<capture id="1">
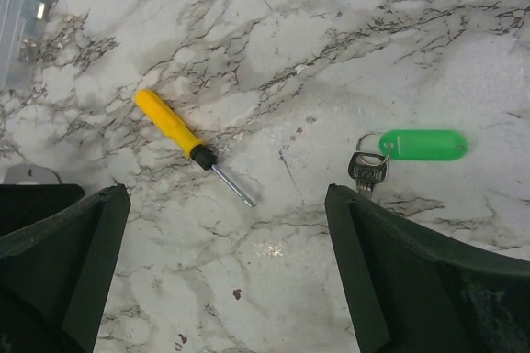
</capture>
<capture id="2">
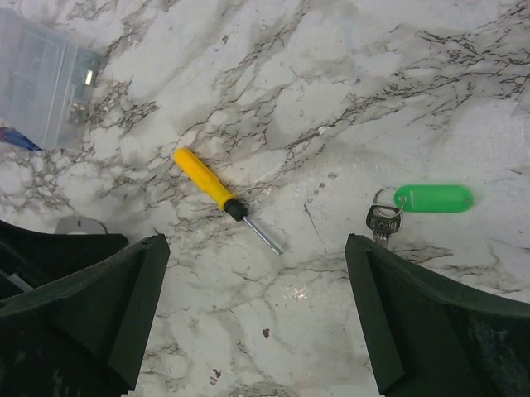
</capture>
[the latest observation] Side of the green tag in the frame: right.
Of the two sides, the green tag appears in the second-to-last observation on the right.
